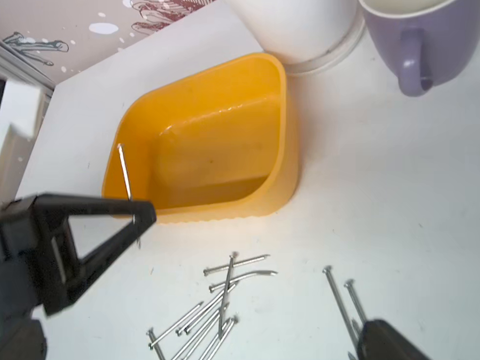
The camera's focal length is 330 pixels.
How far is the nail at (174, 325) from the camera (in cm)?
35.8
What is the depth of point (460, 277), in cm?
23.5
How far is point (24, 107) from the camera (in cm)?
19.6
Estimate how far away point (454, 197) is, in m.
0.257
